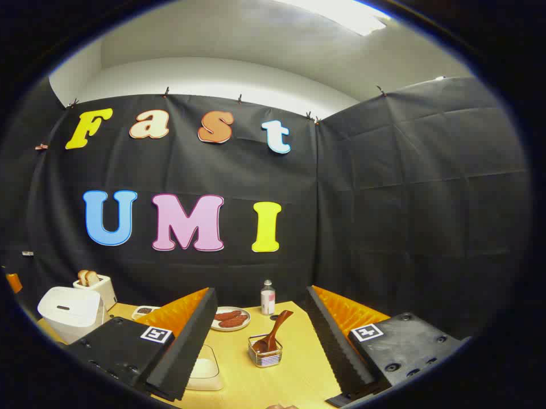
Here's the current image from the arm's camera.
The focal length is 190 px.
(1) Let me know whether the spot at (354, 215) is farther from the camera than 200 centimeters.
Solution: No.
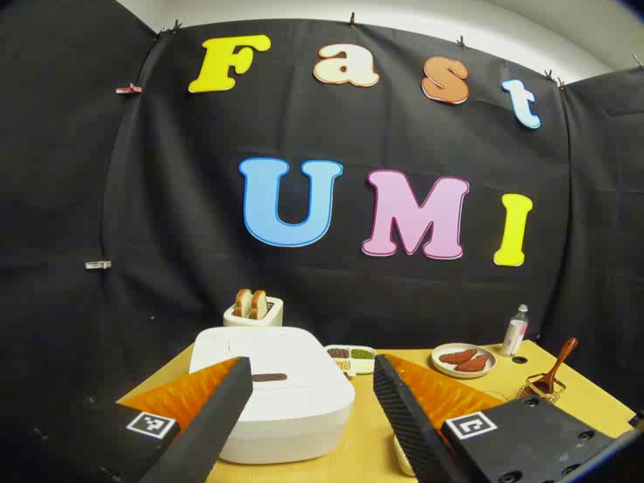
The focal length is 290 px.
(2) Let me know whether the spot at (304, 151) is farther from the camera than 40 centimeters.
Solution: Yes.
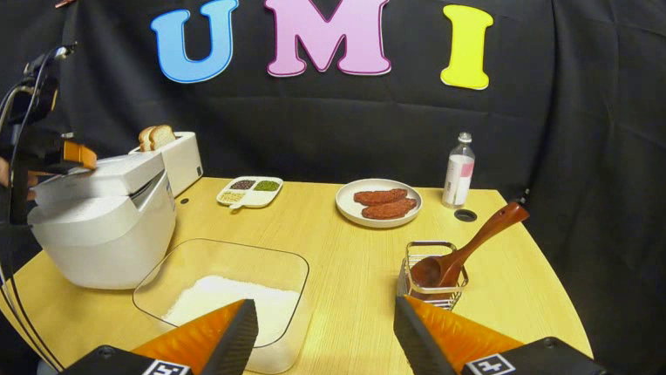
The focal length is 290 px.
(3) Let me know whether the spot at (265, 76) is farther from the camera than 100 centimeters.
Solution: No.
